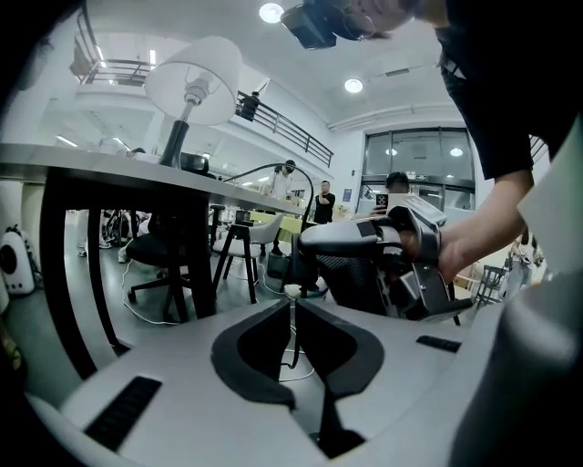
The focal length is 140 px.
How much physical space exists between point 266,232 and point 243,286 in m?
0.707

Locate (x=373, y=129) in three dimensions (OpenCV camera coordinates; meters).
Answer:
(2.819, -3.580, 3.666)

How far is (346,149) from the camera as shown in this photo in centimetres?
436.6

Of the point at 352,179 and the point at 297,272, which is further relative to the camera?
the point at 352,179

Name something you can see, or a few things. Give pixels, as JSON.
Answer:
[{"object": "stool", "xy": [234, 241]}, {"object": "dark table", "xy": [138, 171]}, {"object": "lamp", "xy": [194, 77]}]

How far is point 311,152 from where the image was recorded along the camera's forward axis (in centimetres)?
425.1

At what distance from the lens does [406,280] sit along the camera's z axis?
100mm

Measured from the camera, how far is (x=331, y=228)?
13.4 cm

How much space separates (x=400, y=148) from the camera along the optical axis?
3.335 metres

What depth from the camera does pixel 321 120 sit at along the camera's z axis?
424.1cm

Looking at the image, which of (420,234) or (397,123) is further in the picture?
(397,123)

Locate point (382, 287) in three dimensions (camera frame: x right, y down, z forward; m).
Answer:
(0.107, 0.065, 0.141)

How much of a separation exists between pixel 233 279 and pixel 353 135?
568.0 centimetres

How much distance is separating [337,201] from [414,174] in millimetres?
2556

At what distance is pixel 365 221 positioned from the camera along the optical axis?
0.130 m

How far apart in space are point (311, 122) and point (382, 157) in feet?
8.822

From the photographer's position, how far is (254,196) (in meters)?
0.188

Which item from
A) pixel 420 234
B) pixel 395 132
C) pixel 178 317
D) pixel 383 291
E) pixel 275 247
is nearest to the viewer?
pixel 420 234
